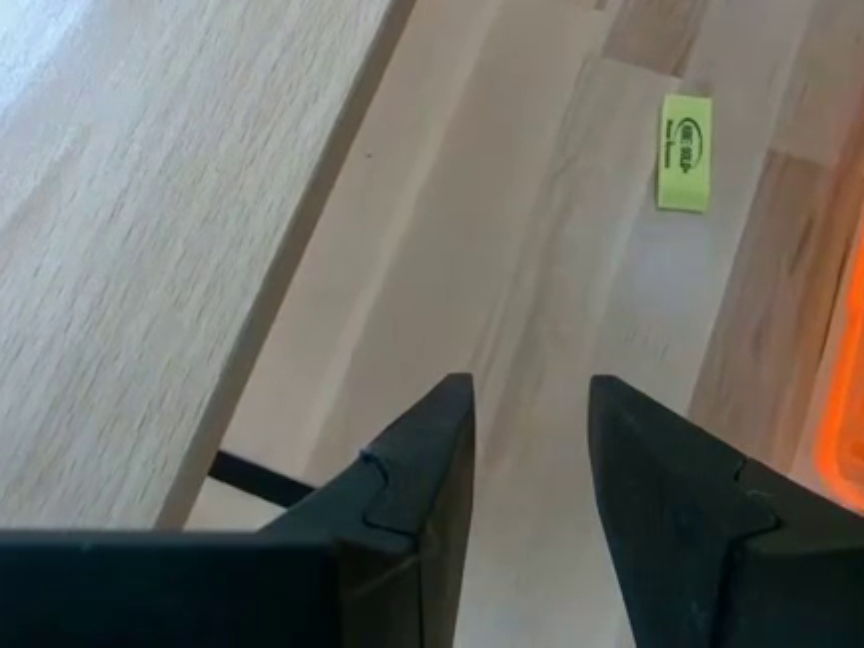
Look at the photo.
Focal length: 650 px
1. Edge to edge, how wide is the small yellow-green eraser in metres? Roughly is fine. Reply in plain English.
Probably around 0.02 m.
